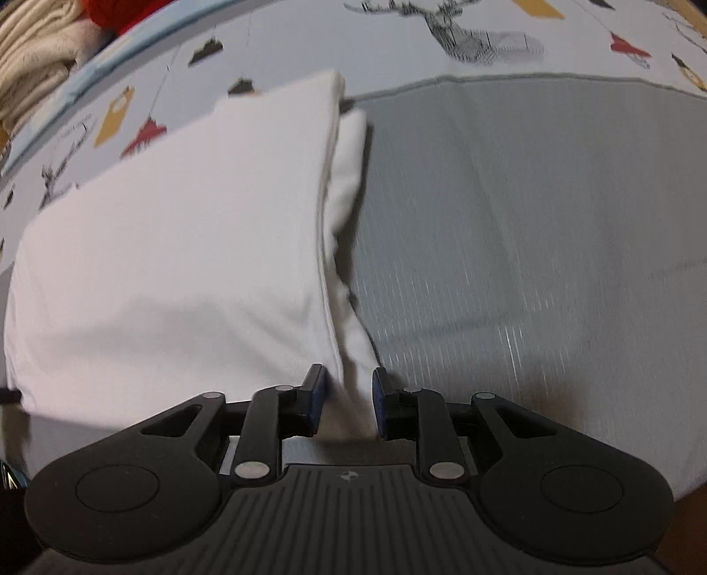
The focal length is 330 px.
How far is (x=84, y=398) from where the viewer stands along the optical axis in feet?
0.63

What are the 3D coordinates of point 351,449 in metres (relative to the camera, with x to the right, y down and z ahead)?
(0.001, 0.076, 0.155)

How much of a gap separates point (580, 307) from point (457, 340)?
0.08 m

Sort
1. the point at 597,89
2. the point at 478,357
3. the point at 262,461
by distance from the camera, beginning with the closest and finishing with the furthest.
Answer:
the point at 262,461, the point at 478,357, the point at 597,89

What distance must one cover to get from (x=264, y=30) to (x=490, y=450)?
47.7cm

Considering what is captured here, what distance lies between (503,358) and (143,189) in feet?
1.04

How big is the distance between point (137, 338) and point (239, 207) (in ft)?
0.37

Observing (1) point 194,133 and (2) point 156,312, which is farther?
(1) point 194,133

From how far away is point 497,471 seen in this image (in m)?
0.05

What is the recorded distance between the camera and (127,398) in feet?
0.60

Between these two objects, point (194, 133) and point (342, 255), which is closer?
point (342, 255)

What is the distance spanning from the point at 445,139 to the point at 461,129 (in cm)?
1.7

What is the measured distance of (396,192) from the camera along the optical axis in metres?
0.21

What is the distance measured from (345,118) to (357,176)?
2.11 inches

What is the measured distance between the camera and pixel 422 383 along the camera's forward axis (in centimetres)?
17.3

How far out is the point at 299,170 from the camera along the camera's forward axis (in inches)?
8.08

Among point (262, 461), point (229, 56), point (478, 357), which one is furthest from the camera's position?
point (229, 56)

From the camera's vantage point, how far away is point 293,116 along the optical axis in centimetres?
22.2

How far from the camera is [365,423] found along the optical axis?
15.0 cm

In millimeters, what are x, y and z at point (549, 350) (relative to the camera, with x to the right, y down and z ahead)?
(113, 30, 161)

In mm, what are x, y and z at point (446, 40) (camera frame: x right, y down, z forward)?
(94, -252, 242)

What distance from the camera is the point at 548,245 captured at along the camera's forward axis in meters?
0.18

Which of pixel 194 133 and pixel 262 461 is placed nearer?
pixel 262 461
